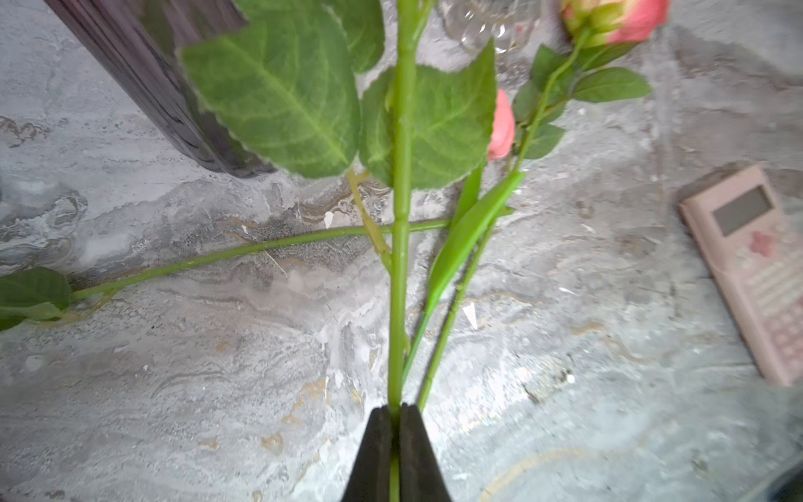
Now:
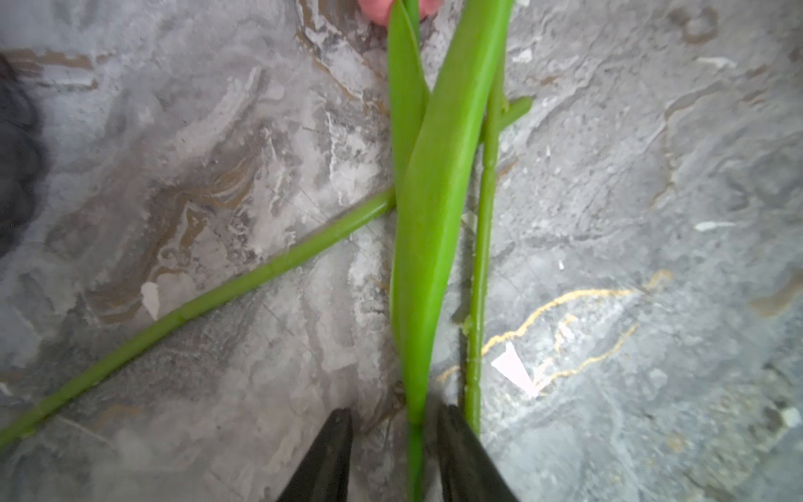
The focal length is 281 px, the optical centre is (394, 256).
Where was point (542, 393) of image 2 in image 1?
[478, 329]
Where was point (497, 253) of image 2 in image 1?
[480, 264]
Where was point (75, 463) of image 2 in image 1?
[265, 276]
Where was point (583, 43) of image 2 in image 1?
[541, 197]
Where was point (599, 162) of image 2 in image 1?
[532, 246]
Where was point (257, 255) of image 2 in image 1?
[382, 221]
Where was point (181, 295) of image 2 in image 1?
[342, 224]
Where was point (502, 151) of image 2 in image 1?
[496, 224]
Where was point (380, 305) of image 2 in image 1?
[425, 265]
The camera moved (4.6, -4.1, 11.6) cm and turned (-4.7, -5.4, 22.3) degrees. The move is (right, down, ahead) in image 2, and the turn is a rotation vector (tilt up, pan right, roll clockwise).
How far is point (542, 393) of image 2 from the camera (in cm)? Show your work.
Match in image 1: (478, 329)
Lens distortion: small, but non-square pixels can throw off triangulation
Depth ~ 9.6 cm
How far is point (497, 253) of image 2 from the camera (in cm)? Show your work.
Match in image 1: (480, 264)
Lens distortion: small
Corrected for the turn = (480, 264) rotated by (4.7, 5.4, -22.3) degrees = (502, 202)
Parallax in y = 202 - 253 = -51 px
Pixels from centre = 202 - 256 = -54 px
Depth = (focal length * move down - pixels from centre * move ahead) / parallax = (281 * (-4.1) - (-54) * 11.6) / (-51) = (-1152.1 - (-626.4)) / (-51) = -525.7 / (-51) = 10.3 cm
